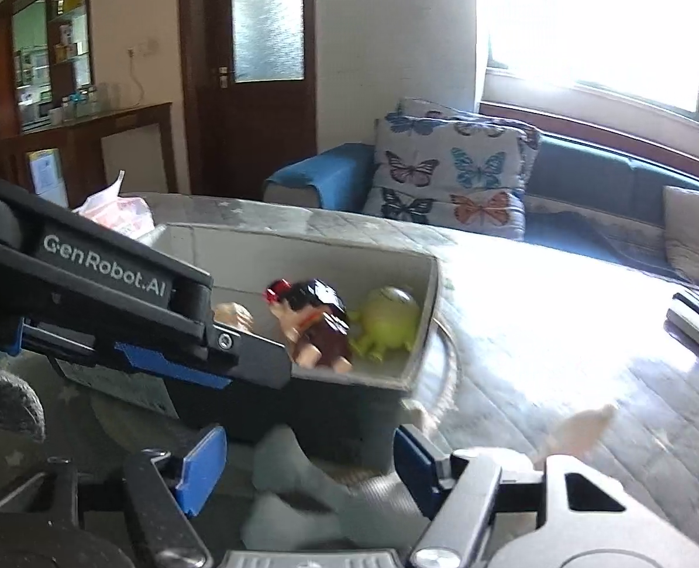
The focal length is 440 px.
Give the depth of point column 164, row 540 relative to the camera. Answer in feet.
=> Point column 164, row 540 appears at a camera distance of 0.2 ft.
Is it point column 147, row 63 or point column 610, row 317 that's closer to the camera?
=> From the camera's viewpoint, the closer of point column 147, row 63 and point column 610, row 317 is point column 610, row 317.
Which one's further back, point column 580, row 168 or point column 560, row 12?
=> Of point column 580, row 168 and point column 560, row 12, the one farther from the camera is point column 560, row 12.
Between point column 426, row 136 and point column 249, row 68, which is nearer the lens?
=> When point column 249, row 68 and point column 426, row 136 are compared by distance to the camera, the closer is point column 426, row 136.
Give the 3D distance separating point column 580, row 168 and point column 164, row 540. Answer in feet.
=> From point column 580, row 168 to point column 164, row 540 it is 6.4 ft.
